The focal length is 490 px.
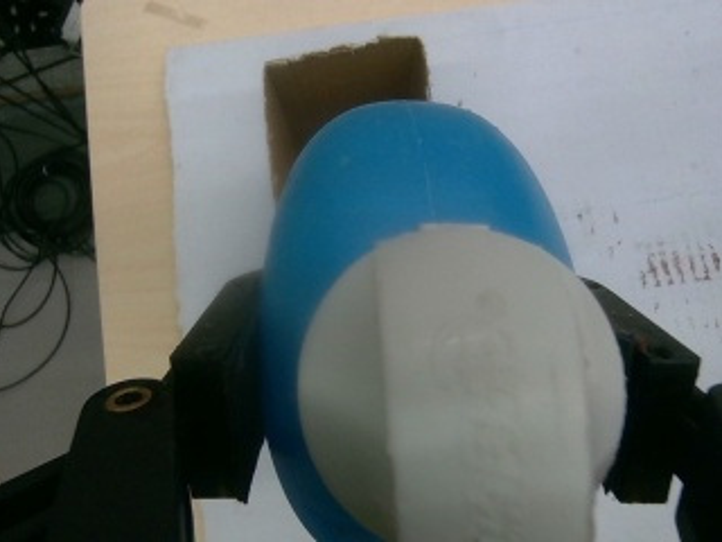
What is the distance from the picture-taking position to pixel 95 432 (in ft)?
0.206

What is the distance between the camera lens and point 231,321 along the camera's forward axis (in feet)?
0.265

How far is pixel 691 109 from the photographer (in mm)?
443

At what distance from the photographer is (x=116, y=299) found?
0.469m

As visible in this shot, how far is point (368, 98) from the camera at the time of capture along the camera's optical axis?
348mm

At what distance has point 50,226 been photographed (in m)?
1.104

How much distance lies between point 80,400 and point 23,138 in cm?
61.8

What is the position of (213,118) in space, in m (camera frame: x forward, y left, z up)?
(0.468, 0.141, 0.146)

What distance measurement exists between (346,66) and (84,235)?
1.005 m

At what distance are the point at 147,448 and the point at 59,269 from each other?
1.262m

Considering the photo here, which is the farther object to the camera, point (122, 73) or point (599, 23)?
point (122, 73)

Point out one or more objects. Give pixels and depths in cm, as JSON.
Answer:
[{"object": "box", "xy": [339, 86], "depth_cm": 32.9}]

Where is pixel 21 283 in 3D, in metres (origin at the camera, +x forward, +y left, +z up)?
(1.130, 0.788, -0.029)

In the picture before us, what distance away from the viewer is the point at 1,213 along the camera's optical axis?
111.2 cm

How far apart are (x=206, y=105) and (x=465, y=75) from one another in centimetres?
24.8

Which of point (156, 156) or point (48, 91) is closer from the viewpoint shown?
point (156, 156)

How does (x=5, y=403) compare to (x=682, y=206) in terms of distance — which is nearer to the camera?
(x=682, y=206)

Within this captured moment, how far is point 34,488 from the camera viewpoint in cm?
6.4
